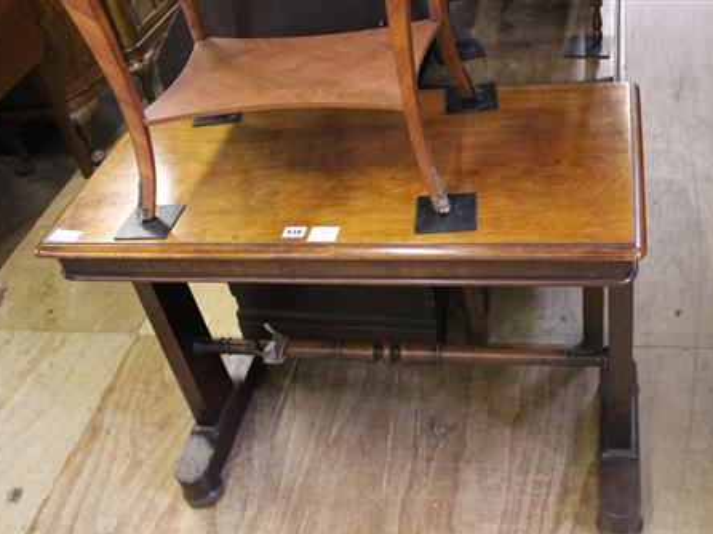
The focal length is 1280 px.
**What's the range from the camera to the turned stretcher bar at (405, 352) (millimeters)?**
2643 millimeters.

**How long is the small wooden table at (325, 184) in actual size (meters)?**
1.086 meters.

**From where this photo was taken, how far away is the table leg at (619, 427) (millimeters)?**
2526 millimeters.

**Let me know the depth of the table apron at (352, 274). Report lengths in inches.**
87.8 inches.

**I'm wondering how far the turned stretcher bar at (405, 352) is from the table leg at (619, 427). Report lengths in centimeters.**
46.0 centimeters.

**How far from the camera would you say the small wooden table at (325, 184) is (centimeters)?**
233.7 centimeters.

